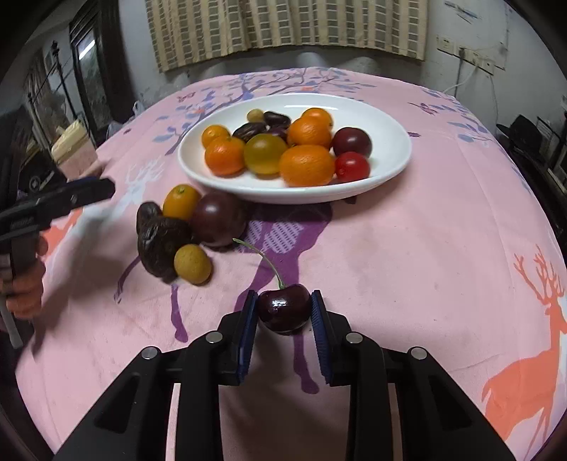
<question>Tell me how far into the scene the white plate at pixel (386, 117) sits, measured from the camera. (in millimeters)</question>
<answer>Roughly 224mm.</answer>
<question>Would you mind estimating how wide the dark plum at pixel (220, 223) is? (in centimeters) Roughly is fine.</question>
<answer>Roughly 4cm.</answer>
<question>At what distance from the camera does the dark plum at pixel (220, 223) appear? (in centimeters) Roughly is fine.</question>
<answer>Roughly 14cm.</answer>
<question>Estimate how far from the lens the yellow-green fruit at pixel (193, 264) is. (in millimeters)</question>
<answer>Roughly 133mm.</answer>
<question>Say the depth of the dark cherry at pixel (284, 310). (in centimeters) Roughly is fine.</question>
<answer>Roughly 11cm.</answer>
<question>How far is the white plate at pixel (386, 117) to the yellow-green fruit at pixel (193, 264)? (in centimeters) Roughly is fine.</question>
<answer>Roughly 27cm.</answer>
